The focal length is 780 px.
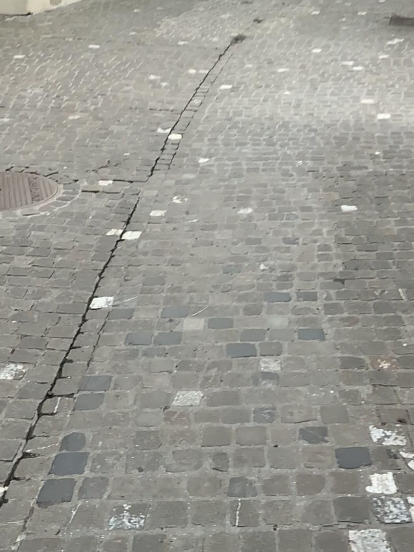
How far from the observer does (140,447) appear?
2.43 meters

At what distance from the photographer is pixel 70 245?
3897mm

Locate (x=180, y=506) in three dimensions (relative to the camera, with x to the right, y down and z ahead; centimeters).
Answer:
(-7, 63, 217)

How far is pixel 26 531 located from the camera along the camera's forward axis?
2.10 metres

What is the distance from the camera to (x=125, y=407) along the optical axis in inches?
104

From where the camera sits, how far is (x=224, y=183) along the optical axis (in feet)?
15.5

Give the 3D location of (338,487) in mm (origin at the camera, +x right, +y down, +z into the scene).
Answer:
(368, 591, 2213)

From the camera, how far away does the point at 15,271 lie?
3.60m

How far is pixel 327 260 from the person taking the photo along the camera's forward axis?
3.65 meters

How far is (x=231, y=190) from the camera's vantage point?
4.60 metres

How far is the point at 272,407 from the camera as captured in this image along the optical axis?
2601 millimetres

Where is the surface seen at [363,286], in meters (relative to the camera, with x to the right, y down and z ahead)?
(0.68, 0.04, 3.39)

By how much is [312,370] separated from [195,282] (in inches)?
35.3
